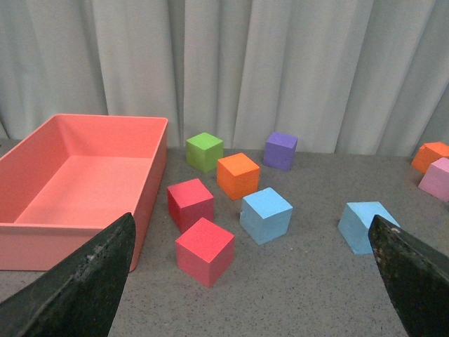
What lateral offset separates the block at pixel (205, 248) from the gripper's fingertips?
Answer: 3.5 cm left
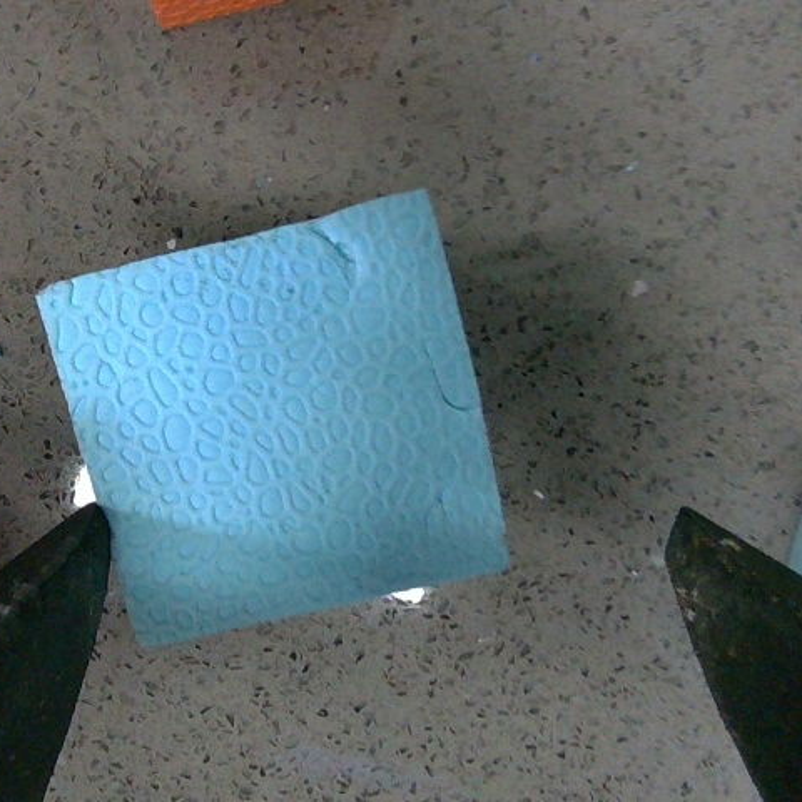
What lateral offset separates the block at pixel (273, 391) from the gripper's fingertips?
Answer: 1.7 cm left
